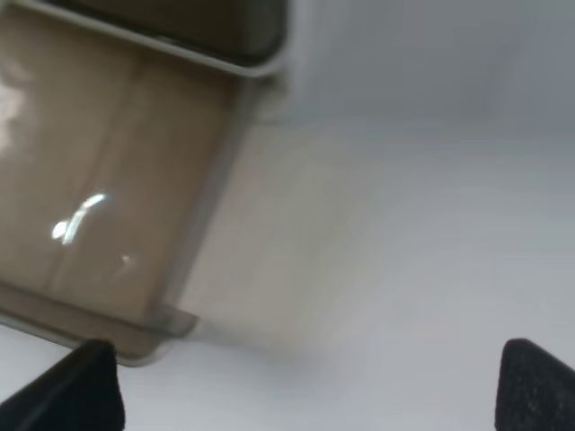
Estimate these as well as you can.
the spot at <542, 385> or the spot at <516, 32> nearer to camera
Answer:
spot at <542, 385>
The pulled-out lowest drawer near <108, 206> is how far from the camera? [m] Number only.
Answer:
0.367
Give me the depth of the spot at <297, 355>. [m] Number only.
Answer:
0.369
What distance is the spot at <41, 75> from the camera at? [m] Number only.
Answer:
0.367
How far off is the pulled-out lowest drawer near <108, 206> from the spot at <542, 385>? [m] Number only.
Answer:
0.319
Give me the depth of the spot at <338, 173>. [m] Number only.
Answer:
0.376
What depth does the camera see the spot at <482, 48> at? [m] Number only.
Answer:
0.383
what's the real distance the spot at <297, 355> to the spot at <41, 75>
[m] Number only.
Answer:
0.253
